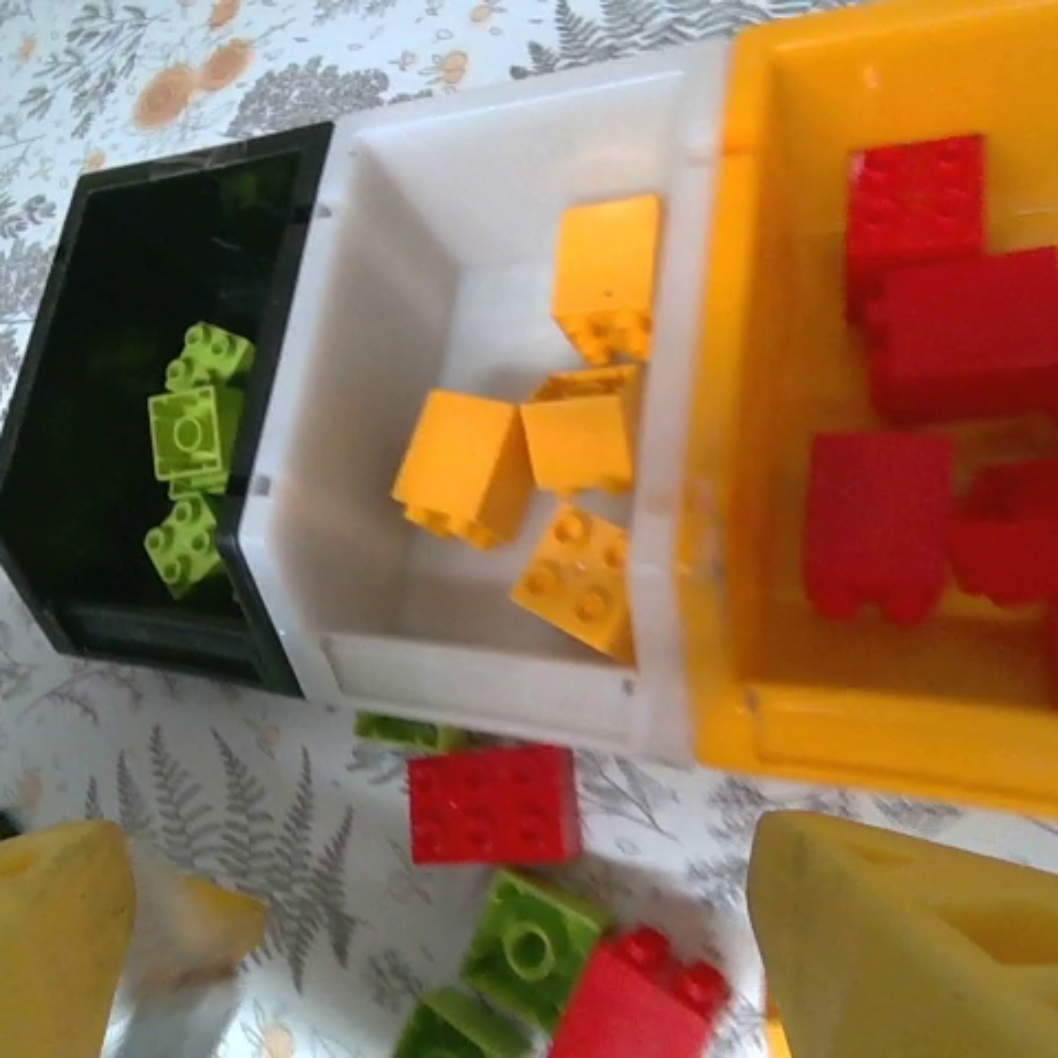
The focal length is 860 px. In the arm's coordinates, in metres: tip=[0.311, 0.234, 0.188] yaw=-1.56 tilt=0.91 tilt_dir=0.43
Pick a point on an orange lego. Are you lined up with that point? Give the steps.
Orange lego: pixel (463, 483)
Spot straight below the gripper: (727, 848)
Error right in the picture ~ -0.058 m
Error up in the picture ~ 0.108 m
Picture right, in the arm's axes = (cos(yaw), sin(yaw)) = (cos(-1.56), sin(-1.56)) = (0.011, -1.000)
Picture up, in the arm's axes = (-sin(yaw), cos(yaw)) = (1.000, 0.011)
Move = error right * picture right + error up * picture up = -0.058 * (0.011, -1.000) + 0.108 * (1.000, 0.011) = (0.107, 0.059) m
Target = tip + move = (0.311, 0.234) + (0.107, 0.059) = (0.418, 0.293) m
Distance to move = sqrt(0.107**2 + 0.059**2) = 0.122 m
Lined up (within 0.02 m)? 0.122 >= 0.02, so no
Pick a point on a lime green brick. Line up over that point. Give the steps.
Lime green brick: pixel (538, 935)
Spot straight below the gripper: (727, 848)
Error right in the picture ~ -0.050 m
Error up in the picture ~ -0.021 m
Picture right, in the arm's axes = (cos(yaw), sin(yaw)) = (cos(-1.56), sin(-1.56)) = (0.011, -1.000)
Picture up, in the arm's axes = (-sin(yaw), cos(yaw)) = (1.000, 0.011)
Move = error right * picture right + error up * picture up = -0.050 * (0.011, -1.000) + (-0.021) * (1.000, 0.011) = (-0.022, 0.050) m
Target = tip + move = (0.311, 0.234) + (-0.022, 0.050) = (0.289, 0.284) m
Distance to move = sqrt((-0.022)**2 + 0.050**2) = 0.055 m
Lined up to begin with (within 0.02 m)? 0.055 >= 0.02, so no
